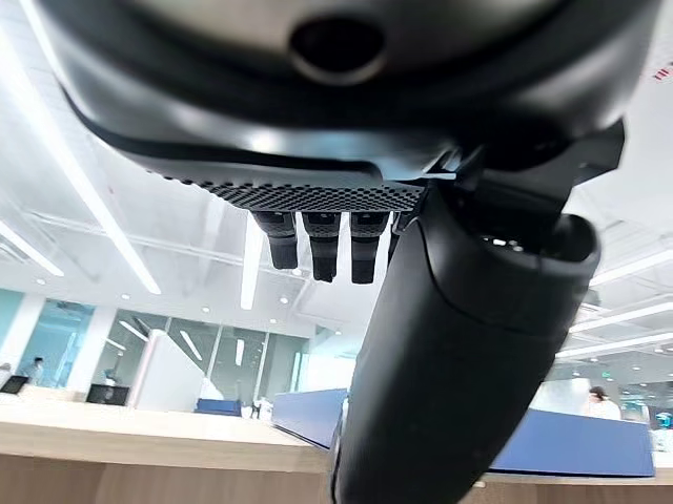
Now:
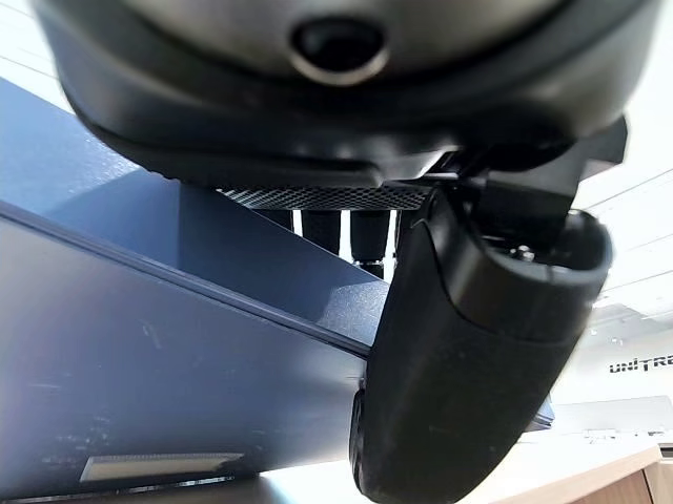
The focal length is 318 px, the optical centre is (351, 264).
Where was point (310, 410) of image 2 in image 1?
hidden
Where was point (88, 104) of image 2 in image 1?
on the gripper
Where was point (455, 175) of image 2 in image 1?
on the gripper
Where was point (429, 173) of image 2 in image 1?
on the gripper
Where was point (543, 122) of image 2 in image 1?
on the gripper
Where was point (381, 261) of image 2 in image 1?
hidden
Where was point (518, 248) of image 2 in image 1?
on the gripper
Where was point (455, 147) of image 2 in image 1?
on the gripper
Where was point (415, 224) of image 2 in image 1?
on the gripper
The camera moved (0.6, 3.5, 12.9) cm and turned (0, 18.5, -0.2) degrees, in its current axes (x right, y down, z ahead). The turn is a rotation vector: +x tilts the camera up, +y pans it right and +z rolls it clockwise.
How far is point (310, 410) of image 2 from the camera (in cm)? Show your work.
Match in image 1: hidden, so can't triangulate
Estimated depth ≈ 12.2 cm
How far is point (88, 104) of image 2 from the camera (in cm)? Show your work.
Match in image 1: it moves with the camera, so can't triangulate
Estimated depth ≈ 5.0 cm
